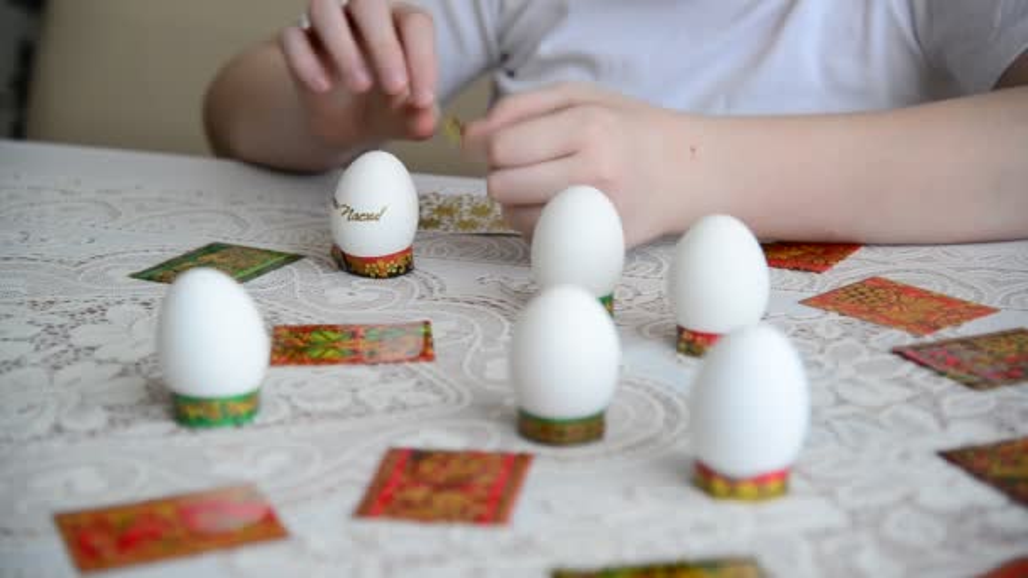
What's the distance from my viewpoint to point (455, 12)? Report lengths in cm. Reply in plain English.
That's 109.5 centimetres.
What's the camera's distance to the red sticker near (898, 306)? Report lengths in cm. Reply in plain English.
About 74.7 centimetres from the camera.
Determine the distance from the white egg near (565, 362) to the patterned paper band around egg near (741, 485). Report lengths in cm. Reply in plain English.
About 8.2 centimetres, straight-line.
